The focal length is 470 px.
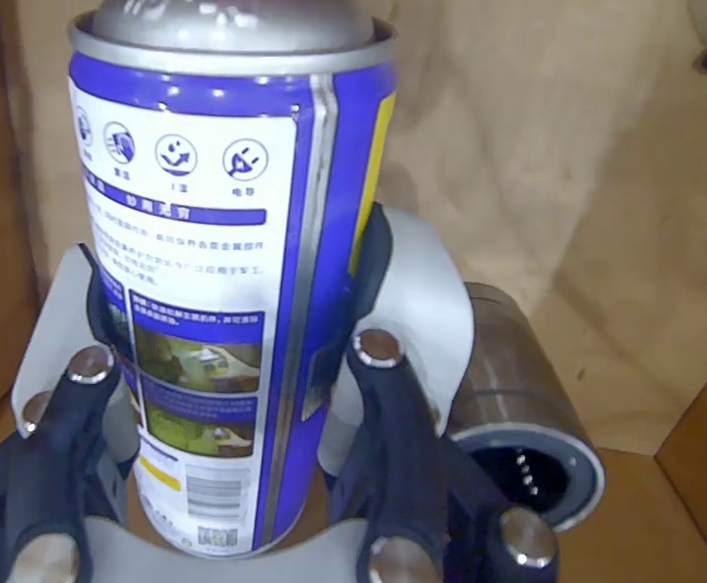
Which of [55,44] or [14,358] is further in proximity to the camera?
[14,358]

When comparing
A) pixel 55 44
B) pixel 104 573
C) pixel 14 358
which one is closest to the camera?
pixel 104 573

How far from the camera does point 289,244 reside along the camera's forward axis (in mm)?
81

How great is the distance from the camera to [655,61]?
14.9cm

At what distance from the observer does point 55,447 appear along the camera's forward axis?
6.3 centimetres

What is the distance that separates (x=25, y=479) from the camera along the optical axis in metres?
0.059

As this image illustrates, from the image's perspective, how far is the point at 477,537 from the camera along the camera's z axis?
0.251 feet

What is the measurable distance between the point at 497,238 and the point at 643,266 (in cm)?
5.3

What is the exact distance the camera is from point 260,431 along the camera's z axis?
10.7 centimetres

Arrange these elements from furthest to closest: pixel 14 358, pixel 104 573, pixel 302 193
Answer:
pixel 14 358, pixel 302 193, pixel 104 573

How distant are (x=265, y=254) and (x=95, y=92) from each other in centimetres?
3.8

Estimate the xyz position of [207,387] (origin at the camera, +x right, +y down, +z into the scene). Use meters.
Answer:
(-0.031, 0.020, 0.095)

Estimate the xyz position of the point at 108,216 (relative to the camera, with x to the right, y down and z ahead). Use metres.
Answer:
(-0.044, -0.013, 0.077)

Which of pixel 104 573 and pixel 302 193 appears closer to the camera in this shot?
pixel 104 573

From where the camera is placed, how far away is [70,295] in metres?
0.089

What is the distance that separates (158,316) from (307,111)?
47mm

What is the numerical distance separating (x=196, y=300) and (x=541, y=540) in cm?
6.4

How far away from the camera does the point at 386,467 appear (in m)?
0.072

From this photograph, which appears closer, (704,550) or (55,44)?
(55,44)

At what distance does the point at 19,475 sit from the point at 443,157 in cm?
14.7

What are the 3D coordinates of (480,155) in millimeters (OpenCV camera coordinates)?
(41, -45, 163)

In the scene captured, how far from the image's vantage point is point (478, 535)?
7.6 cm
